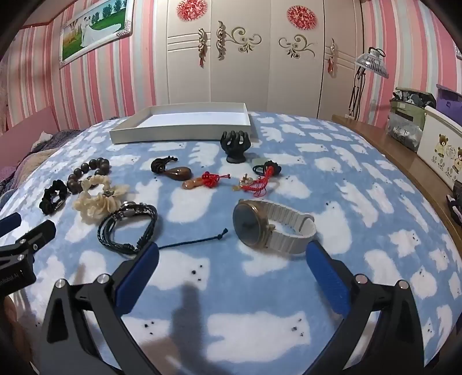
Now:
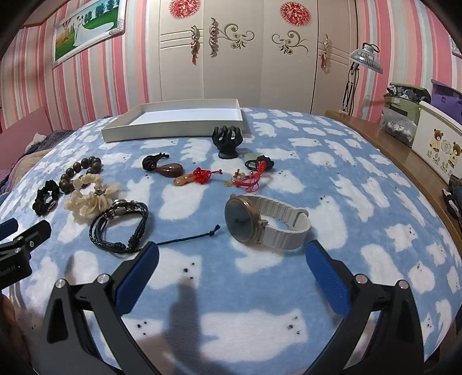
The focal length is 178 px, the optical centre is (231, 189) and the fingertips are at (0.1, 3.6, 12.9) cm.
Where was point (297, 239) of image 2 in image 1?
[303, 243]
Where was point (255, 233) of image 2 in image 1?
[262, 237]
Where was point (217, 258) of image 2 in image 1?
[224, 261]
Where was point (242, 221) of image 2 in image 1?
[250, 225]
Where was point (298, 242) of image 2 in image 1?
[303, 246]
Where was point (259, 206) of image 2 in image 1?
[267, 211]
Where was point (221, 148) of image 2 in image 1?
[229, 153]
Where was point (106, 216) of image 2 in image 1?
[115, 218]
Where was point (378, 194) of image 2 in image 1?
[383, 200]
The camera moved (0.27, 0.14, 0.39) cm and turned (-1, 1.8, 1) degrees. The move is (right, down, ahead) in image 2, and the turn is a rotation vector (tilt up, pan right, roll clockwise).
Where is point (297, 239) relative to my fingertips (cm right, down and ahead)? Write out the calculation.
In image 1: (303, 243)
Lens distortion: small
Without the rotation = (303, 243) rotated by (1, -1.8, -1) degrees = (297, 238)
Shift in y = 238 - 239 = -1 px, too small to triangulate
Depth ~ 13.9 cm
Right of the camera ~ 5.6 cm
Down from the camera ~ 4.3 cm
Offset = (right, down, depth) - fingertips = (5.6, 4.3, 13.9) - (0.1, 3.6, 12.9) = (5.5, 0.7, 1.0) cm
Between the fingers? no
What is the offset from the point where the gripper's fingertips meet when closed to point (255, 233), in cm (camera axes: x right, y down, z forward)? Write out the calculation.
In image 1: (262, 237)
Lens distortion: small
Without the rotation = (262, 237) rotated by (1, -1.8, -1) degrees = (257, 233)
Shift in x = 257 - 255 = 2 px, too small to triangulate
Depth ~ 14.1 cm
Right of the camera = (x - centre x) * depth / focal length = (255 - 231) * 14.1 / 178 = 1.9 cm
Down from the camera = (y - centre y) * depth / focal length = (233 - 189) * 14.1 / 178 = 3.5 cm
Offset = (right, down, depth) - fingertips = (1.9, 3.5, 14.1) - (0.1, 3.6, 12.9) = (1.8, -0.1, 1.2) cm
Between the fingers? maybe
